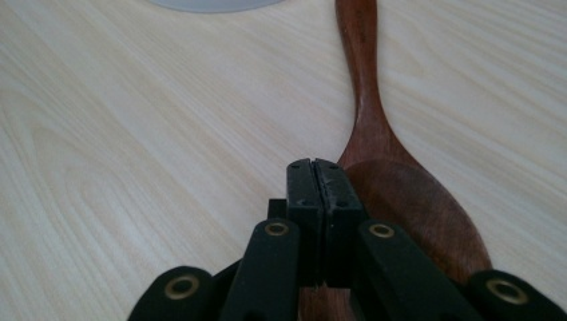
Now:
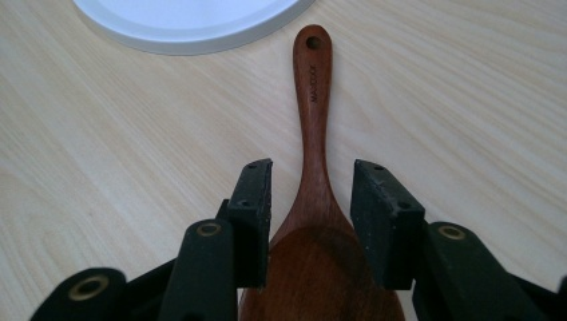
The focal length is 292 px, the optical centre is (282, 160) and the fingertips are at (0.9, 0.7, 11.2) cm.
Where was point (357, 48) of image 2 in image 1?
out of view
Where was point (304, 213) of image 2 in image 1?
[362, 147]
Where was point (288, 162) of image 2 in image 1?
[336, 107]
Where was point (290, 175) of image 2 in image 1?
[340, 119]
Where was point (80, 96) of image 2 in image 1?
[117, 54]
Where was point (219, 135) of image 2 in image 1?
[261, 84]
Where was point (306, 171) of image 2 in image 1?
[360, 110]
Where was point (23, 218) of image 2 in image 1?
[60, 170]
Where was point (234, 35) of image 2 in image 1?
out of view
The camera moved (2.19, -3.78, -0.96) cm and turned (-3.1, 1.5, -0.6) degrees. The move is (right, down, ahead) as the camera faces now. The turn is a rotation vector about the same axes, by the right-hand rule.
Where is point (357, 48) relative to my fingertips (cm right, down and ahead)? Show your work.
Same point in image 1: out of view, so can't triangulate
Depth by eye ~ 18.5 cm
Right of the camera = (x - centre x) * depth / focal length = (357 - 282) * 18.5 / 292 = 4.8 cm
Down from the camera = (y - centre y) * depth / focal length = (48 - 160) * 18.5 / 292 = -7.1 cm
Offset = (right, down, depth) - fingertips = (4.8, -7.1, 18.5) - (0.9, 0.7, 11.2) = (3.9, -7.8, 7.3) cm
Would closing now pinch that exact spot? no
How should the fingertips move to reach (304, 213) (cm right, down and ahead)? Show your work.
Same point in image 1: (362, 147)
Lens distortion: small
With the camera's turn undone = (362, 147) rotated by (3.1, -1.5, 0.6) degrees = (354, 132)
Disparity in y = 132 - 213 = -81 px
Pixels from centre = 132 - 160 = -28 px
Depth = (focal length * move down - pixels from centre * move ahead) / disparity = (292 * (-3.78) - (-28) * (-0.96)) / (-81) = (-1103.76 - 26.88) / (-81) = -1130.64 / (-81) = 14.0 cm
Right of the camera = (x - centre x) * depth / focal length = (304 - 282) * 14.0 / 292 = 1.1 cm
Down from the camera = (y - centre y) * depth / focal length = (213 - 160) * 14.0 / 292 = 2.5 cm
Offset = (right, down, depth) - fingertips = (1.1, 2.5, 14.0) - (0.9, 0.7, 11.2) = (0.2, 1.8, 2.8) cm
Would closing now pinch that exact spot? no
